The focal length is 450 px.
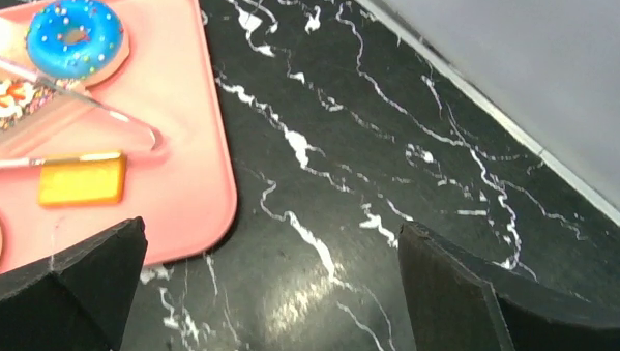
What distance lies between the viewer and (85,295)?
105mm

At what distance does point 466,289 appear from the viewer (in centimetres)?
9.4

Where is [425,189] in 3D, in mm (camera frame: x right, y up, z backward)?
(74, -9, -290)

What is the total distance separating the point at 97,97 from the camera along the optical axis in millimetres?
317

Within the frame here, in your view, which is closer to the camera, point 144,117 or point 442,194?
point 442,194

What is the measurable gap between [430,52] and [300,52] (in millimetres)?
93

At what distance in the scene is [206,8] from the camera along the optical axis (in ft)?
1.13

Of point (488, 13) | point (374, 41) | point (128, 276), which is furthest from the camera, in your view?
point (374, 41)

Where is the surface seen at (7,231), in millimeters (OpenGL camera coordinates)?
(-198, -37, -284)

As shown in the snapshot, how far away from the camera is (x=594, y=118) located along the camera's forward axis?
0.28m

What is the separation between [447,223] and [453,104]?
84 millimetres

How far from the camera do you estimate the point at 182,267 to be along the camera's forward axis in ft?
0.91

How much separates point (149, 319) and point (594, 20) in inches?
11.76

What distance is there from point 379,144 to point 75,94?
20.1 centimetres

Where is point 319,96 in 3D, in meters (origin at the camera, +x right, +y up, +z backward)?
(0.006, 0.055, -0.314)

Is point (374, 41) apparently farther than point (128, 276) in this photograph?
Yes

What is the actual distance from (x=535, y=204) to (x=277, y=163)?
165mm

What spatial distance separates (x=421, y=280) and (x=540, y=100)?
0.747ft

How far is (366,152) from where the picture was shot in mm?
299

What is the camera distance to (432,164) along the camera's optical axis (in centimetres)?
29.5

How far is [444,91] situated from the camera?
0.31 m

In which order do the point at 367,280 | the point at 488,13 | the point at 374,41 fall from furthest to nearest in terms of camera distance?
the point at 374,41 > the point at 488,13 > the point at 367,280

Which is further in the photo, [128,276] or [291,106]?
[291,106]
